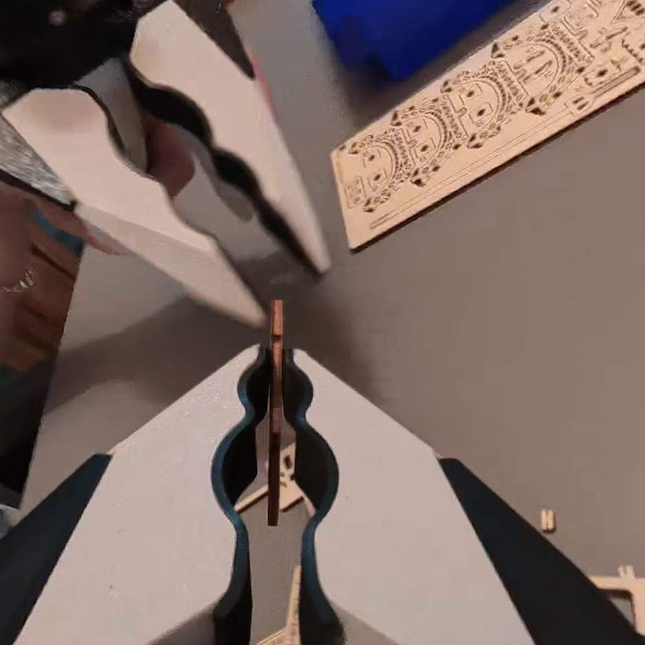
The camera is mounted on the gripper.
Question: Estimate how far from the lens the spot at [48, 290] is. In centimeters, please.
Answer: I'd estimate 89.3 centimeters.

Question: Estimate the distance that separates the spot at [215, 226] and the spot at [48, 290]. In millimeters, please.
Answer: 637 millimeters

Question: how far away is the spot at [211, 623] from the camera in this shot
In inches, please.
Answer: Around 2.5 inches.

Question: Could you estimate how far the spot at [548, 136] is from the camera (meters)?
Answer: 0.254 meters, roughly.

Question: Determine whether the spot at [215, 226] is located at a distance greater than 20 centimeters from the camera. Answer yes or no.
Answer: Yes.

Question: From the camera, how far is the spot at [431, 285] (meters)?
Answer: Around 0.245 meters.

